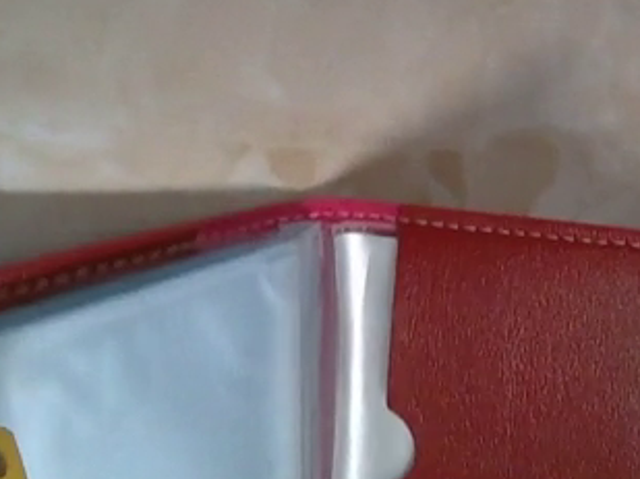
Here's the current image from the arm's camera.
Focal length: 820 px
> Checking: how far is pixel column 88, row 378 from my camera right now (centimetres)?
12.3 cm
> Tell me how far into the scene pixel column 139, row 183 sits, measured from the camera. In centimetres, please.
13.7 cm
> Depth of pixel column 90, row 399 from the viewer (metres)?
0.123 m
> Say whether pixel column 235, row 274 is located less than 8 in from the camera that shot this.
yes
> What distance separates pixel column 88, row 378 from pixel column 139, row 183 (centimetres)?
3.2 cm
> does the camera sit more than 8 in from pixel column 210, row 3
no
